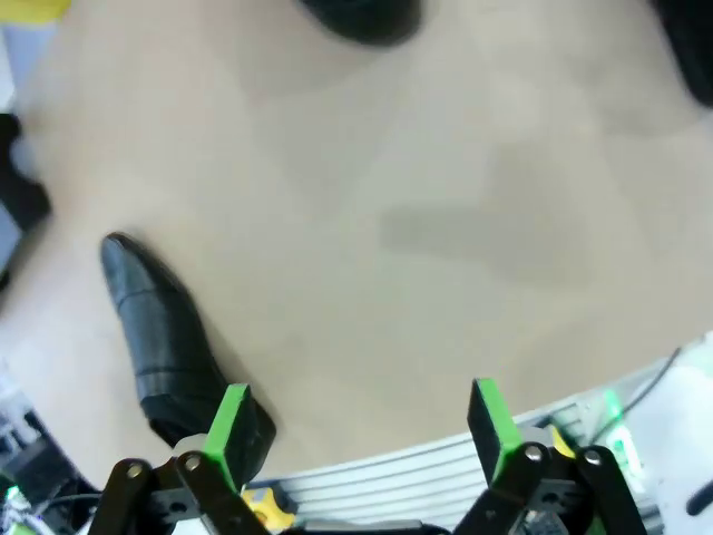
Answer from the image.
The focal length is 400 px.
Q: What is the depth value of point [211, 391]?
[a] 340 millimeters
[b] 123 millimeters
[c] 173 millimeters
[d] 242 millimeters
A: a
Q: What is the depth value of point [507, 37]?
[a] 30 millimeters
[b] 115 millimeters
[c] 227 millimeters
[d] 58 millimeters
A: c
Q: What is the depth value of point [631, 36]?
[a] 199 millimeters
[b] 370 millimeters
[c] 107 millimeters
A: a
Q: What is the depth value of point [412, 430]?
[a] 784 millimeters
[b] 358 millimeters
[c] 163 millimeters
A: b
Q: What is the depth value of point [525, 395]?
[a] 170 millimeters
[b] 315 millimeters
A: b
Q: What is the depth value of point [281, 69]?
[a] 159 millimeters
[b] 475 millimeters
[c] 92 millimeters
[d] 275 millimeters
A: d
